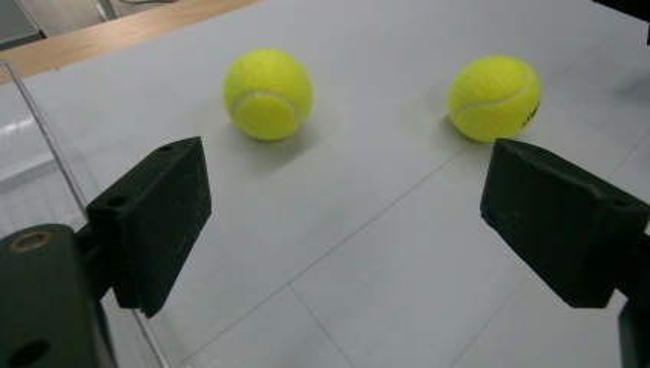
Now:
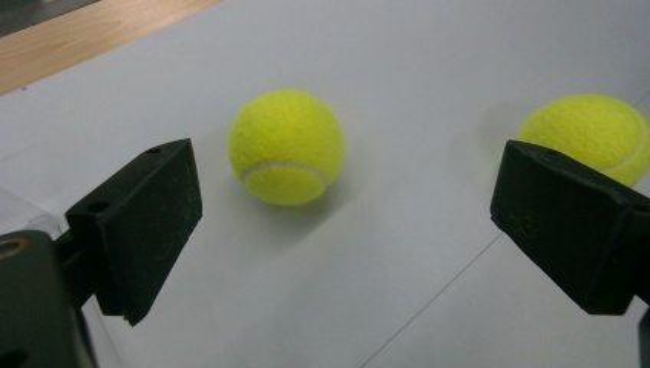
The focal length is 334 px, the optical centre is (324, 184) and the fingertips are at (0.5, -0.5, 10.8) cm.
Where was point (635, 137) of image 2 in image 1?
[524, 76]
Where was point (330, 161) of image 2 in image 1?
[301, 95]
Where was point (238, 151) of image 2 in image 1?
[230, 86]
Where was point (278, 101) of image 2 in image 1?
[262, 52]
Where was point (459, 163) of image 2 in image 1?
[407, 120]
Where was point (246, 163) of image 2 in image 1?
[236, 94]
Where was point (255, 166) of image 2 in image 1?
[243, 95]
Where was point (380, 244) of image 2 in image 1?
[345, 172]
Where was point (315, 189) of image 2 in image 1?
[290, 117]
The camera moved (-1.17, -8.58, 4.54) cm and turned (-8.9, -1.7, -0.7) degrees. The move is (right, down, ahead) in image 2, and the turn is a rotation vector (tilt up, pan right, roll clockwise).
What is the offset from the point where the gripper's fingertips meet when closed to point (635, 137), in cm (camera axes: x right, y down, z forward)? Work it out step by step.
Same point in image 1: (524, 76)
Lens distortion: small
With the camera's turn undone = (524, 76) rotated by (8.9, 1.7, 0.7) degrees = (553, 15)
Shift in y = 15 - 137 = -122 px
Pixels from centre = 15 - 184 = -169 px
Depth = (focal length * move down - pixels from centre * move ahead) / shift = (334 * (-8.58) - (-169) * 4.54) / (-122) = (-2865.72 - (-767.26)) / (-122) = -2098.46 / (-122) = 17.2 cm
Right of the camera ≈ 16.2 cm
Down from the camera ≈ -2.4 cm
Offset = (right, down, depth) - fingertips = (16.2, -2.4, 17.2) - (0.5, -0.5, 10.8) = (15.7, -1.9, 6.4) cm
Between the fingers? no
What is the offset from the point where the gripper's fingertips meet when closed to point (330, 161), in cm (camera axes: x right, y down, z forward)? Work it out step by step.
Same point in image 1: (301, 95)
Lens distortion: small
With the camera's turn undone = (301, 95) rotated by (8.9, 1.7, 0.7) degrees = (311, 37)
Shift in y = 37 - 161 = -124 px
Pixels from centre = 37 - 184 = -147 px
Depth = (focal length * move down - pixels from centre * move ahead) / shift = (334 * (-8.58) - (-147) * 4.54) / (-124) = (-2865.72 - (-667.38)) / (-124) = -2198.34 / (-124) = 17.7 cm
Right of the camera = (x - centre x) * depth / focal length = (330 - 324) * 17.7 / 334 = 0.3 cm
Down from the camera = (y - centre y) * depth / focal length = (161 - 184) * 17.7 / 334 = -1.2 cm
Offset = (right, down, depth) - fingertips = (0.3, -1.2, 17.7) - (0.5, -0.5, 10.8) = (-0.2, -0.7, 6.9) cm
Between the fingers? no
